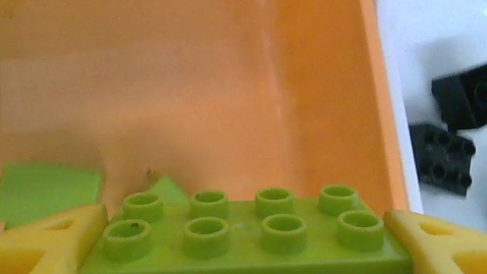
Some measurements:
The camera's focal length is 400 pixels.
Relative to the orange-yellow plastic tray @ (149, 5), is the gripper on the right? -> yes
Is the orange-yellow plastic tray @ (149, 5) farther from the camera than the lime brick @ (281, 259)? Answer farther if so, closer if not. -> farther
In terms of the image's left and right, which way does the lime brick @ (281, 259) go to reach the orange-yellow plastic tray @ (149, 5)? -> left
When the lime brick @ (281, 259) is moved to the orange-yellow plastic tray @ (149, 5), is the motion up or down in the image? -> up
